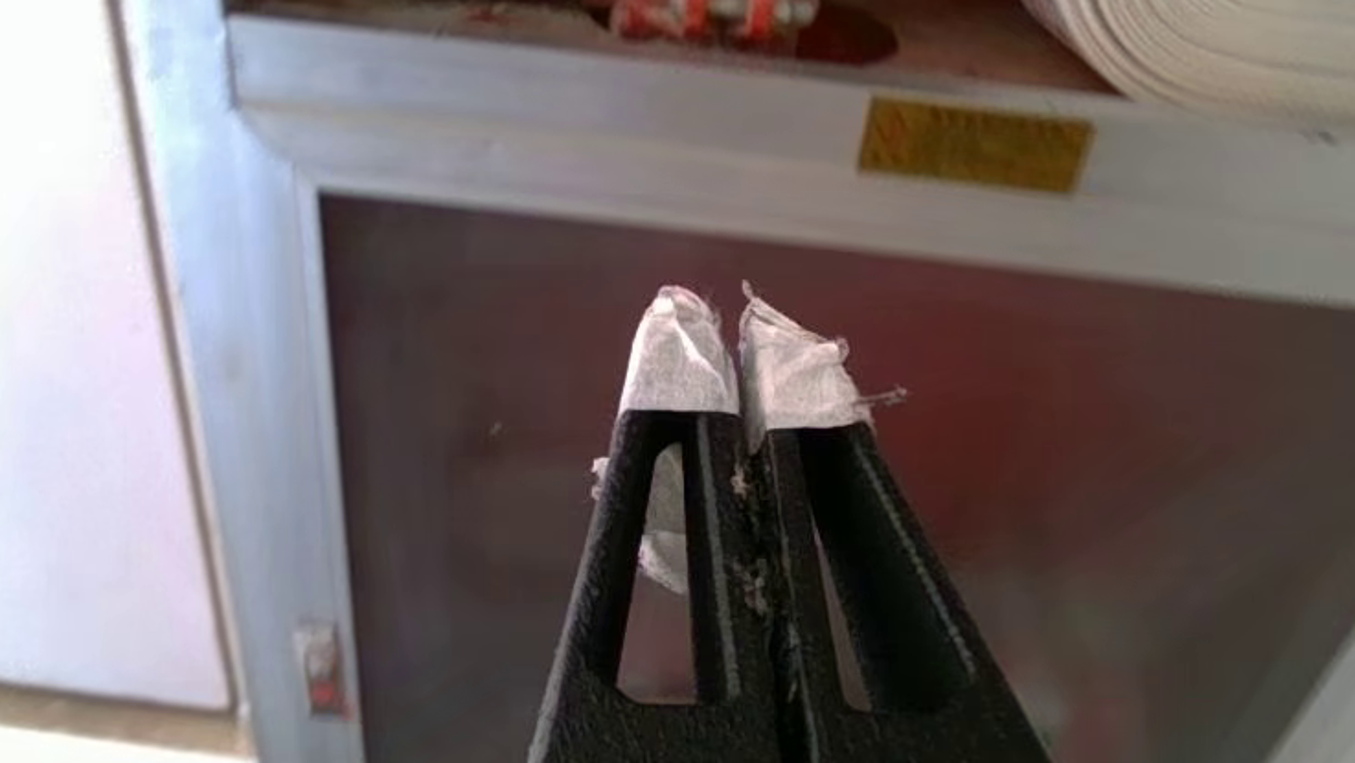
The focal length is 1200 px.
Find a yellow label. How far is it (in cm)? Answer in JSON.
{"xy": [933, 140], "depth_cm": 46.9}
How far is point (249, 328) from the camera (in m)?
0.56
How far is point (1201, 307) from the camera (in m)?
0.51
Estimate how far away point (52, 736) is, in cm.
110.2
